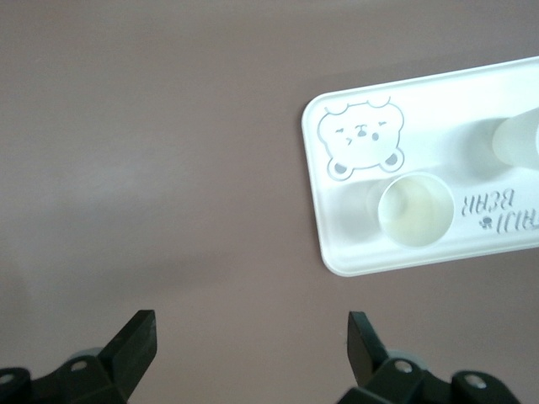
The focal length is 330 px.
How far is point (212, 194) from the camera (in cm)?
40.5
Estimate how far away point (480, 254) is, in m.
0.41
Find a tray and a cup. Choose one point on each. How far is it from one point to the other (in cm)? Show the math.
Tray: at (434, 122), depth ~ 38.7 cm
Cup: at (515, 140), depth ~ 34.8 cm
Offset in the image plane ~ 7.4 cm
Depth offset = 38.7 - 34.8 = 3.9 cm
Distance = sqrt(offset in the image plane**2 + depth offset**2) = sqrt(7.4**2 + 3.9**2) = 8.4 cm
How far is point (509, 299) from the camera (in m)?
0.41
